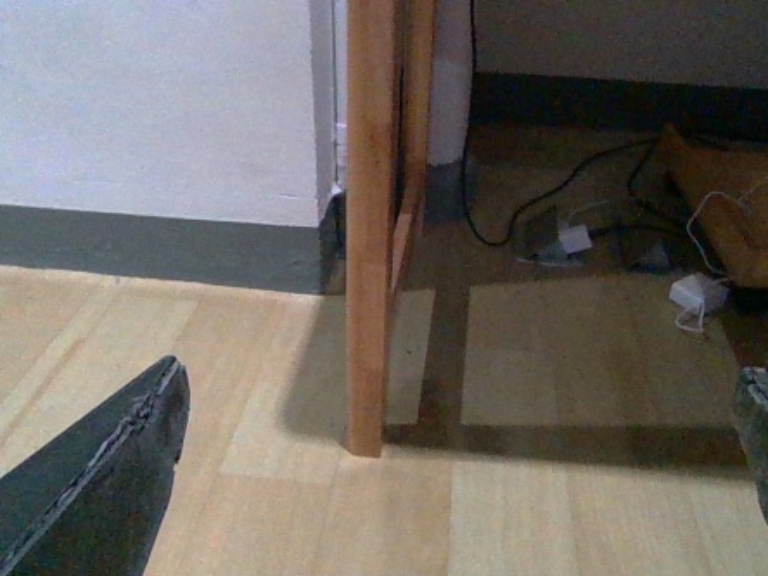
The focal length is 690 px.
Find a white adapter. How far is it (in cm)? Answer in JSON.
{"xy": [701, 294], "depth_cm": 96.0}
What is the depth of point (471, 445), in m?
0.744
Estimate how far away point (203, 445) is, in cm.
73.4
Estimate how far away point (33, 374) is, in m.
0.817
